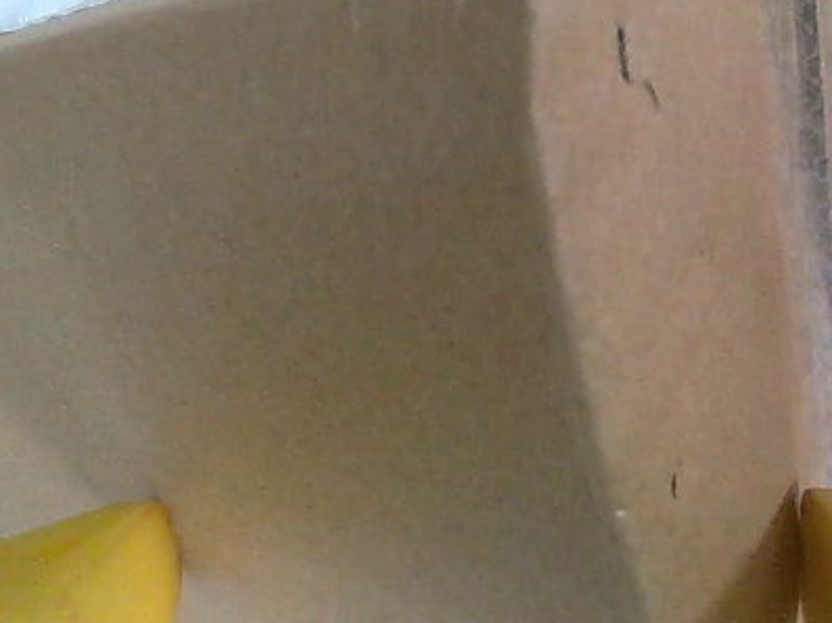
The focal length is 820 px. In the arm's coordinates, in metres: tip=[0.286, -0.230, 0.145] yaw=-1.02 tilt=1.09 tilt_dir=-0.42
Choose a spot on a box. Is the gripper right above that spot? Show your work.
Box: pixel (371, 247)
Spot straight below the gripper: (474, 537)
Offset right in the picture ≈ -0.037 m
Offset up in the picture ≈ 0.031 m
Picture right, in the arm's axes = (cos(yaw), sin(yaw)) = (cos(-1.02), sin(-1.02)) = (0.523, -0.852)
Picture up, in the arm's axes = (-sin(yaw), cos(yaw)) = (0.852, 0.523)
Move = offset right × picture right + offset up × picture up = -0.037 × (0.523, -0.852) + 0.031 × (0.852, 0.523) = (0.007, 0.048) m
New position = tip + move = (0.286, -0.230) + (0.007, 0.048) = (0.293, -0.182) m
Length of the move = √(0.007² + 0.048²) = 0.049 m
Lined up (within 0.02 m)? 0.049 ≥ 0.02, so no
